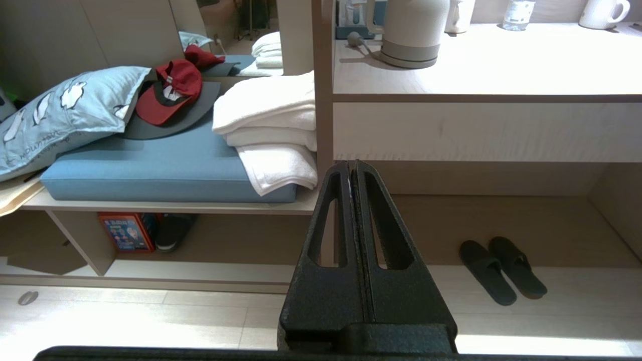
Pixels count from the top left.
Where in the image do you see a dark shoe, and how far from the camera (in cm)?
Answer: (173, 231), 122.6 cm
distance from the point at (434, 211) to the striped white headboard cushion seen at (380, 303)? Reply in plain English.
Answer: I don't see any striped white headboard cushion in this image.
Locate a penguin-print pillow and estimate the distance from the camera (cm).
Answer: (64, 112), 90.1 cm
